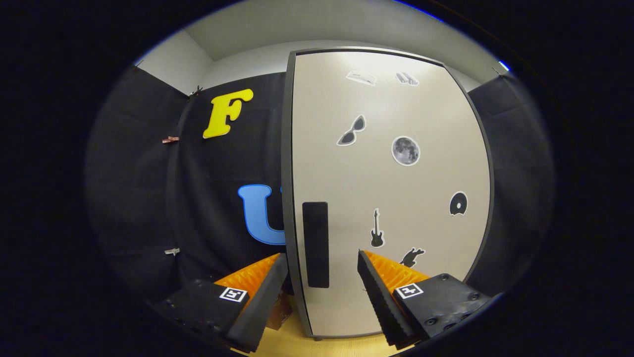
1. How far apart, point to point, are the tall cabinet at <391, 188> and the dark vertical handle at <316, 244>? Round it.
13 cm
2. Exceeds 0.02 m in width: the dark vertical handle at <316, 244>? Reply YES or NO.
YES
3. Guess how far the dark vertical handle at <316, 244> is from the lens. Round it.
21 cm
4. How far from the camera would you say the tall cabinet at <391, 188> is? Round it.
20 cm
